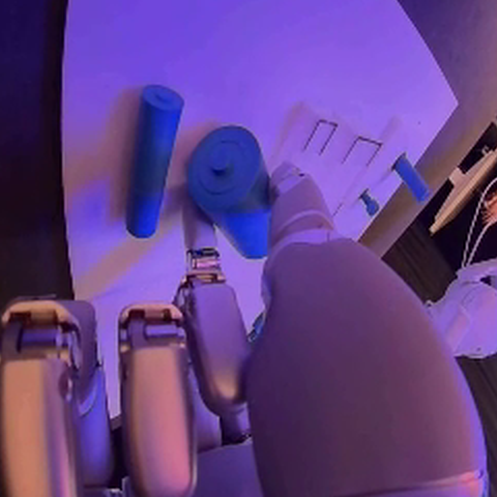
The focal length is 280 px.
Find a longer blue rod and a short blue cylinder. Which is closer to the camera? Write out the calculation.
Longer blue rod: at (148, 160), depth ≈ 8.7 cm
Short blue cylinder: at (228, 174), depth ≈ 11.2 cm
Depths: 8.7 < 11.2
Closer: longer blue rod
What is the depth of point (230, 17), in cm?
8.0
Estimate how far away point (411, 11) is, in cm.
12.2
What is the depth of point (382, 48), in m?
0.13
